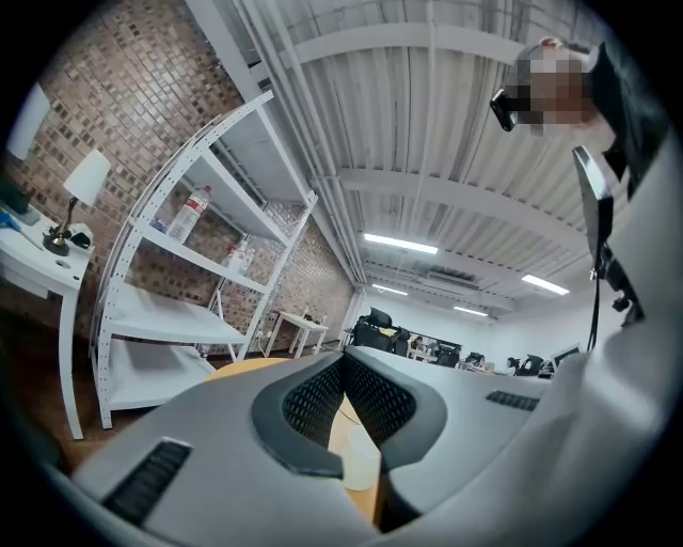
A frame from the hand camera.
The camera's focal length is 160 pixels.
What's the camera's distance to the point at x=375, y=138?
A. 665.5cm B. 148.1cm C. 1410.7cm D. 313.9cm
B
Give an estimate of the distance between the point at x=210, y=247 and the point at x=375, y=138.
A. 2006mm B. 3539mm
A
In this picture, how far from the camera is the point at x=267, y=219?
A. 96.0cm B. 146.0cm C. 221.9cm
A
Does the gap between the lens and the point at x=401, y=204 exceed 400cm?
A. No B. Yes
A
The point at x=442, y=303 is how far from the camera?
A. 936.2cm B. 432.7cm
B
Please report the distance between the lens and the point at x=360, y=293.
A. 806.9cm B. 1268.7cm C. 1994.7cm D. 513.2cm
D
